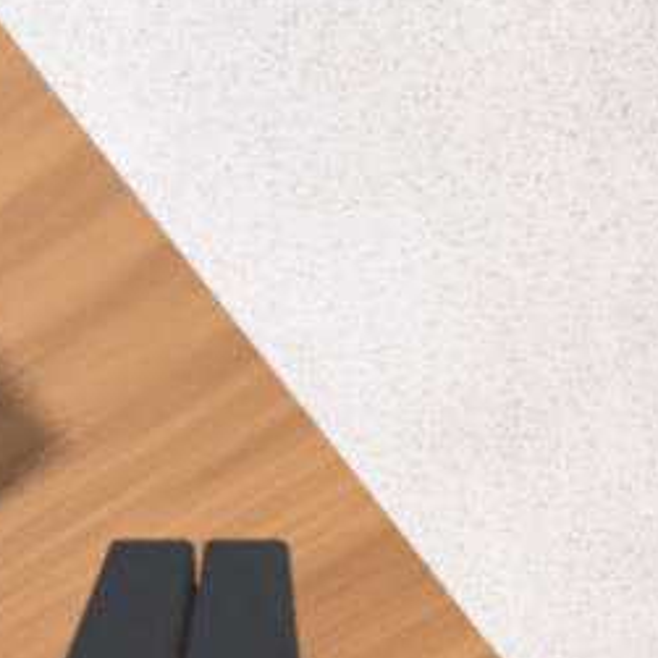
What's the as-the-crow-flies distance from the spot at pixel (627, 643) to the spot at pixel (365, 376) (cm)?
10
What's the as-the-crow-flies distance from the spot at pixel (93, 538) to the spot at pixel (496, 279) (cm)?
10
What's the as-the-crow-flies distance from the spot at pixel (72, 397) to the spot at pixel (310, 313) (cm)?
5
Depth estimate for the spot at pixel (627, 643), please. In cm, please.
23
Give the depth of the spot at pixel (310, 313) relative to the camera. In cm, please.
18
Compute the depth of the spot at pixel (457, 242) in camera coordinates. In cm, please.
18
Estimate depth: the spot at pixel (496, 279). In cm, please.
18
